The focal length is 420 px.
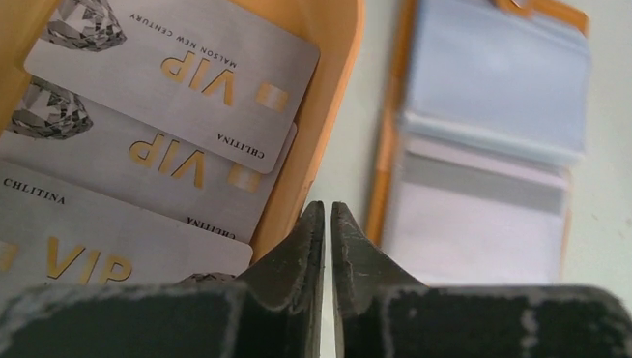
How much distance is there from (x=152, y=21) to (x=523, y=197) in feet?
0.56

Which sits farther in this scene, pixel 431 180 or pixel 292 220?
pixel 431 180

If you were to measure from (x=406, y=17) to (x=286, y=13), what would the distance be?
0.180 ft

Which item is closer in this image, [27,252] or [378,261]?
[378,261]

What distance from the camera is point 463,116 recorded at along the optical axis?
0.17 metres

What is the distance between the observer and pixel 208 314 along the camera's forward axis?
3.3cm

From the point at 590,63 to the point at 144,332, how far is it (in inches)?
8.97

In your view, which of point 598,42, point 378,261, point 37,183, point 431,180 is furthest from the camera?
point 598,42

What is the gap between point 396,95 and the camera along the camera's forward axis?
0.18m

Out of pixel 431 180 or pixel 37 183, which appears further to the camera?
pixel 431 180

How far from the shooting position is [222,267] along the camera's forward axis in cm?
14.9

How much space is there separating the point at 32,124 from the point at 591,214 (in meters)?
0.25

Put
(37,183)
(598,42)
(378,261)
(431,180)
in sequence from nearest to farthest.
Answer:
(378,261)
(37,183)
(431,180)
(598,42)

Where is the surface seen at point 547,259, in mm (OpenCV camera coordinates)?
(110, 38, 193)

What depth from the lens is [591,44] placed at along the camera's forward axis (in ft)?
0.69

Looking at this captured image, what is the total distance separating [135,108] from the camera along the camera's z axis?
0.14m

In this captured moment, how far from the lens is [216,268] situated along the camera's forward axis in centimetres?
14.9

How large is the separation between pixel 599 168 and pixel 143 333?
0.802 feet

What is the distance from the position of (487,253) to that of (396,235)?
47 mm

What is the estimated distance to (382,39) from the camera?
178 mm

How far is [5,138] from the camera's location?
0.452 ft

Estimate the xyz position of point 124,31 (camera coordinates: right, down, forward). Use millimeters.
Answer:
(-66, -51, 143)

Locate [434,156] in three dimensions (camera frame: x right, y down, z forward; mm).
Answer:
(50, -10, 174)
